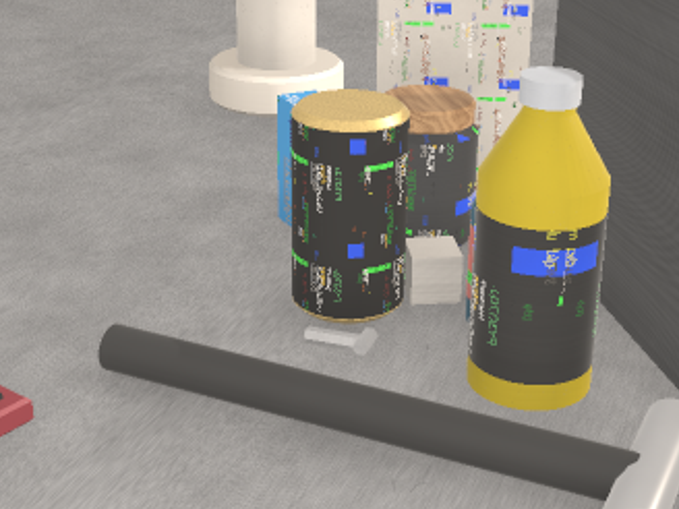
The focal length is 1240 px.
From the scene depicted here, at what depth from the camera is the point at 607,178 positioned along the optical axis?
0.600 meters

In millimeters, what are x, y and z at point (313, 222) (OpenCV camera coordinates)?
(-14, -18, 691)

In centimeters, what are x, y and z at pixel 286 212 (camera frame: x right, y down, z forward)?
(-3.5, -2.9, 83.8)

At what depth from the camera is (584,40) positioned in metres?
0.730

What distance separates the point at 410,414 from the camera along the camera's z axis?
0.583 m

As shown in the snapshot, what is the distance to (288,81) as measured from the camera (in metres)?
1.037

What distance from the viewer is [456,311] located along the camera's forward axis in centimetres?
72.9

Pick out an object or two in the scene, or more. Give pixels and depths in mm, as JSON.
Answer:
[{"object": "bottle", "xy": [539, 251], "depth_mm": 593}, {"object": "hex key", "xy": [342, 338], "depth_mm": 683}, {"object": "cube", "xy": [433, 270], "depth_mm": 728}, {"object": "can", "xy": [348, 203], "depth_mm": 679}]

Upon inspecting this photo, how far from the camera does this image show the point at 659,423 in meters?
0.571

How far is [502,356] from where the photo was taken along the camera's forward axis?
24.53 inches

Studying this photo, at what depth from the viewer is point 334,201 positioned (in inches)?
26.75
